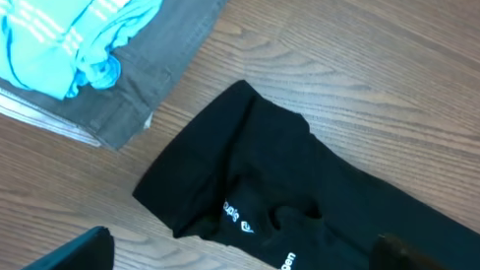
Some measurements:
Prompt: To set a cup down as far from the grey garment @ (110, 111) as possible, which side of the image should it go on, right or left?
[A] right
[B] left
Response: A

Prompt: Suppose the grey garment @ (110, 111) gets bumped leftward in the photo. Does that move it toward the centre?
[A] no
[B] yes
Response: A

